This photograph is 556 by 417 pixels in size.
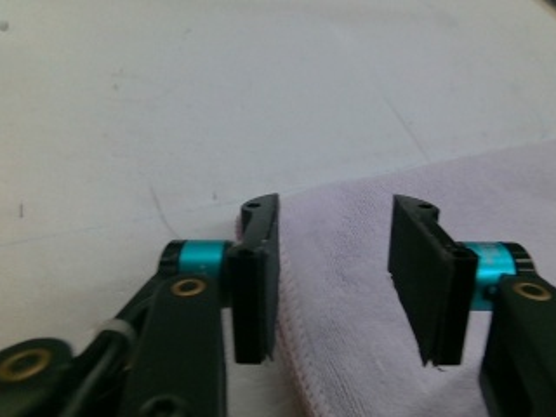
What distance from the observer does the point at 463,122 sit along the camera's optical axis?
23.8 cm

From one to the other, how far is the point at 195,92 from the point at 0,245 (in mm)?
105

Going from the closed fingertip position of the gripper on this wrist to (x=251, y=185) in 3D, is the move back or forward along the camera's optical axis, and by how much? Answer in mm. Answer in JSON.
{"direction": "forward", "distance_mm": 52}

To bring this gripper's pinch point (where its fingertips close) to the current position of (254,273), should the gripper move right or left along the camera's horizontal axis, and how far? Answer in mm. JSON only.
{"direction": "left", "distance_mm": 21}

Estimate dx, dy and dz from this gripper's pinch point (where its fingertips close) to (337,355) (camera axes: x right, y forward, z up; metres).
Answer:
(0.002, 0.001, -0.037)

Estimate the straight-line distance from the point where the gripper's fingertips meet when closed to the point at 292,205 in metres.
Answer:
0.05

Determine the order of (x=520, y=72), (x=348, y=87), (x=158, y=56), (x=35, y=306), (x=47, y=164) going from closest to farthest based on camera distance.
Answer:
(x=35, y=306), (x=47, y=164), (x=158, y=56), (x=348, y=87), (x=520, y=72)

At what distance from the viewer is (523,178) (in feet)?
0.73

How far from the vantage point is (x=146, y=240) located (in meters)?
0.14

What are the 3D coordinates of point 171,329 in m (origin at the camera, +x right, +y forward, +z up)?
(-0.016, 0.058, -0.018)

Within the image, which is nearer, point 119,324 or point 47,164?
point 119,324

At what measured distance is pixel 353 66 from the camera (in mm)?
239

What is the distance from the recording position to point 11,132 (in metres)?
0.15

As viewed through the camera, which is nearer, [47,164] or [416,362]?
[416,362]

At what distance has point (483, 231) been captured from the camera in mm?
187

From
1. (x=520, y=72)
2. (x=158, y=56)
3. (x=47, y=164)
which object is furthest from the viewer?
(x=520, y=72)

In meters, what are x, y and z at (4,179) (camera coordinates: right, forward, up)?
(-0.096, 0.137, 0.010)

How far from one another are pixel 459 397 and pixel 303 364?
5.4 centimetres

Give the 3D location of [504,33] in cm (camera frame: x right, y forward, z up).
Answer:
(21.5, 34.4, 16.6)

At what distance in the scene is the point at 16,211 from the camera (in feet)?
0.43

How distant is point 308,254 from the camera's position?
0.15 m

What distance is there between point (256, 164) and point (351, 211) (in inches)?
1.90

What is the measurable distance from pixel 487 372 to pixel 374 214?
0.356ft

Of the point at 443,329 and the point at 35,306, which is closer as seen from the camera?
the point at 443,329

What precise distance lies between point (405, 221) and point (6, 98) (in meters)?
0.16

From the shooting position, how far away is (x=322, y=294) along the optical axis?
13.2 cm

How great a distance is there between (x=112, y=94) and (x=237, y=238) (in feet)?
0.29
